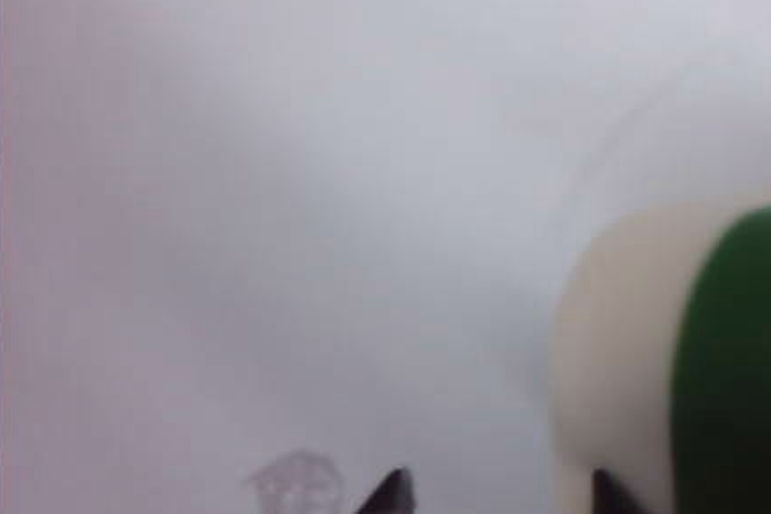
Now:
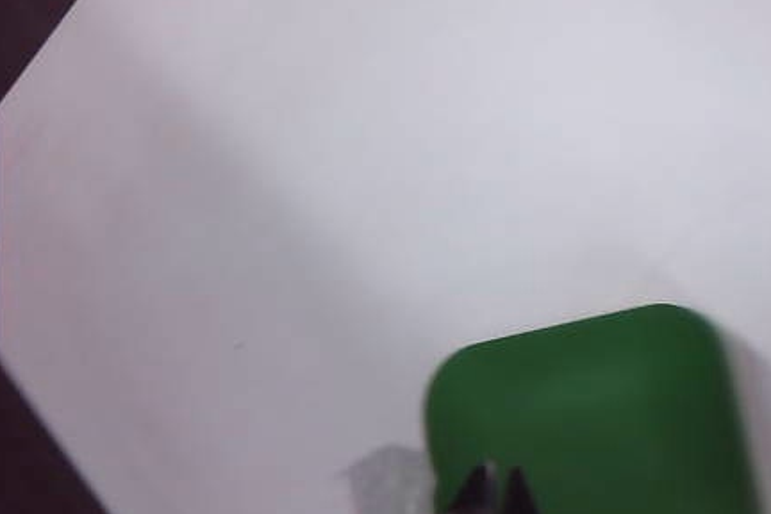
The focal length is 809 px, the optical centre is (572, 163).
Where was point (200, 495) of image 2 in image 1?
out of view
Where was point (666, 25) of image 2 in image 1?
out of view
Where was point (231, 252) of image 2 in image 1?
out of view
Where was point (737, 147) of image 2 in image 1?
out of view
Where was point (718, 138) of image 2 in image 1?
out of view
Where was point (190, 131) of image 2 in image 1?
out of view
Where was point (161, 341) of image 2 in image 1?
out of view
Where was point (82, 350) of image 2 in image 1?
out of view
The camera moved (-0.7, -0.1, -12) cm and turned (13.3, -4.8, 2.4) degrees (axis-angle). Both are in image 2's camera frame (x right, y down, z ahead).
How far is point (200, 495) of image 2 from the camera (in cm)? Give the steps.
Same point in image 1: out of view, so can't triangulate
Estimated depth ≈ 34.5 cm
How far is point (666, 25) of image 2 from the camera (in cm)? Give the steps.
Same point in image 1: out of view, so can't triangulate
Estimated depth ≈ 33.1 cm
